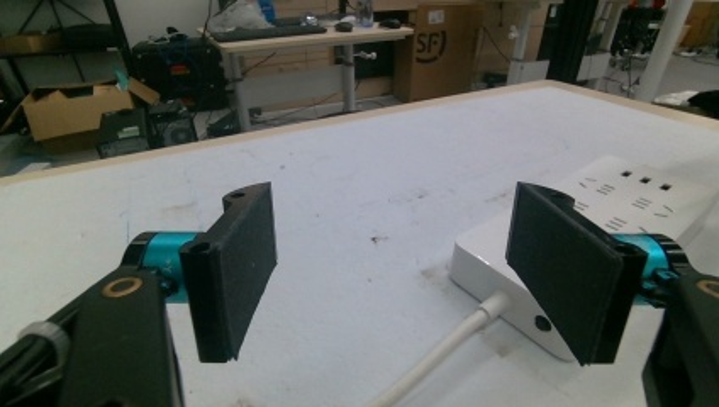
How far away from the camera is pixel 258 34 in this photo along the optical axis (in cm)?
140.1

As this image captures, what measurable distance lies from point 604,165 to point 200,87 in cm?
282.5

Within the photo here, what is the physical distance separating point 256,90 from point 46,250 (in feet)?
5.590

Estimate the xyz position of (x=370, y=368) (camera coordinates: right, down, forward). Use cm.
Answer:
(0.6, 8.6, 18.8)

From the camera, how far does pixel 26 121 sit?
2.337 meters

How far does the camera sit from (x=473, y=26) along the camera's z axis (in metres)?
2.655

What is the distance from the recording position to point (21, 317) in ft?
0.717

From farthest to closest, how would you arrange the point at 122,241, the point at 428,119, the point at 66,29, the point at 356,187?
1. the point at 66,29
2. the point at 428,119
3. the point at 356,187
4. the point at 122,241

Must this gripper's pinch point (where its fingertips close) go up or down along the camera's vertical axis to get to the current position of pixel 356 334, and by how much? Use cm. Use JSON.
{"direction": "down", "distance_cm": 6.8}

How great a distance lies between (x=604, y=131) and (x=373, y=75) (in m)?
2.537

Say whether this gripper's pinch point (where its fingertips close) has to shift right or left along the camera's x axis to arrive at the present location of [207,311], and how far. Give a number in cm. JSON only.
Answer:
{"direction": "left", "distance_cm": 3.9}

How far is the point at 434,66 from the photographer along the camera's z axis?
267.8 centimetres

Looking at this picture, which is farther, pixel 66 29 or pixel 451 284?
pixel 66 29

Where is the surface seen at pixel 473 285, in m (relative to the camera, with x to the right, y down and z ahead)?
(0.070, 0.051, 0.223)

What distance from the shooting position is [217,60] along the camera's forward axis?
8.577ft

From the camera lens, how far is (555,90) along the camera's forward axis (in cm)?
61.8

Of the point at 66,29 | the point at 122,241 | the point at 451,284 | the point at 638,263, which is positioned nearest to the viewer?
the point at 638,263

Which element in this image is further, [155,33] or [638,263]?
[155,33]

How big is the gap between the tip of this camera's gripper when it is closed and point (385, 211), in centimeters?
19.9

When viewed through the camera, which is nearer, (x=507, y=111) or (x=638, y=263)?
(x=638, y=263)

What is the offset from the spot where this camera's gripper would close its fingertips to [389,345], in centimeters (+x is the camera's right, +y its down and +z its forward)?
(0.6, 7.1, 8.7)

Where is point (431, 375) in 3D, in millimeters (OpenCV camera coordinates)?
(37, 87, 184)

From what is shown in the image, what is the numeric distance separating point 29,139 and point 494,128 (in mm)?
2872

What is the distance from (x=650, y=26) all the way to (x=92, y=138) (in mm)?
3356

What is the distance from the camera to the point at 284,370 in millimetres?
188

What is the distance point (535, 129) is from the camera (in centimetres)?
46.4

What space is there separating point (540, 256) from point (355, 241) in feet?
0.626
